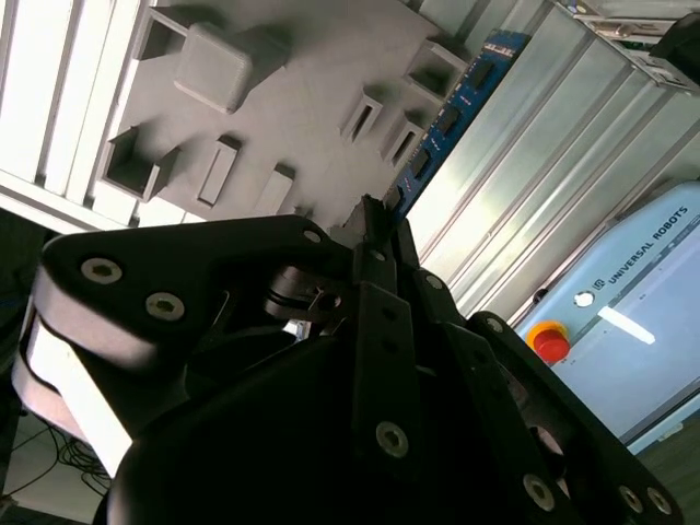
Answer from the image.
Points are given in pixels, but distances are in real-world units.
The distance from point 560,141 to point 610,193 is 6.9 centimeters.
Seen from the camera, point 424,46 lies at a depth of 29.1 centimeters.
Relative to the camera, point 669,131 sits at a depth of 33.4 centimeters.
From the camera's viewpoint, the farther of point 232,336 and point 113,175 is point 113,175.
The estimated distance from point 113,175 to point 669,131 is 42.5 centimeters.
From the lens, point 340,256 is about 12.0 centimeters away.
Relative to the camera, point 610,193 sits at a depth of 36.0 centimeters.
